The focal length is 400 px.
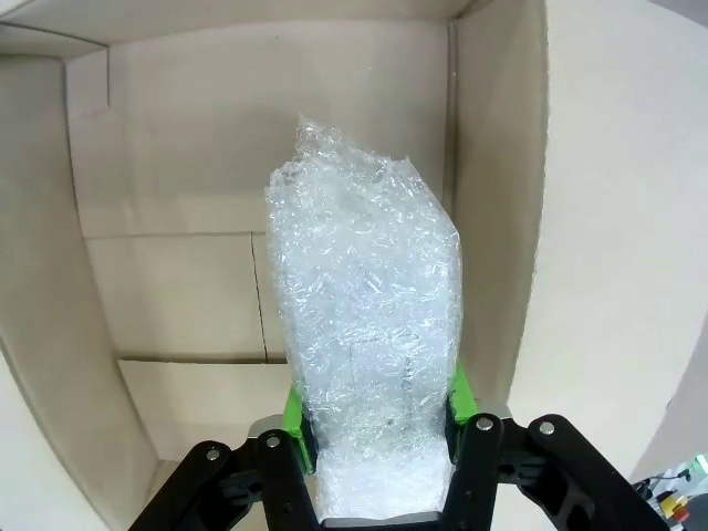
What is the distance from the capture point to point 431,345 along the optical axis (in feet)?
0.388

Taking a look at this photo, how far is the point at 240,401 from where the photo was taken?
0.285m

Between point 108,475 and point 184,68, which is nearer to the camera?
point 184,68

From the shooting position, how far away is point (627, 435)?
7.03 inches

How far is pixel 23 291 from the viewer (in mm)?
171

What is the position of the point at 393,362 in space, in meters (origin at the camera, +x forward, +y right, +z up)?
(0.119, 0.012, -0.028)

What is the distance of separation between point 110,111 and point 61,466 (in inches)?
8.91

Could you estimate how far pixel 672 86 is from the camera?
10.8 cm

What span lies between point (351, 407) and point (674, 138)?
0.161 m

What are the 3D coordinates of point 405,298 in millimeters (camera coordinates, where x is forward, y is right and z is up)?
(113, 15, -8)

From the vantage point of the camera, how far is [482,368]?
192 mm

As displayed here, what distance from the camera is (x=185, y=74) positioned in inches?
7.74

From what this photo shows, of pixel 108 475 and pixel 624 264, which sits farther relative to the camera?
pixel 108 475

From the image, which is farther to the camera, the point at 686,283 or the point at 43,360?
the point at 43,360

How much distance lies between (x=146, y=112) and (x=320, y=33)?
0.111m

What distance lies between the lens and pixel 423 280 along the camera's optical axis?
11.2 centimetres

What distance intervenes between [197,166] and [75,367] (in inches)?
6.20
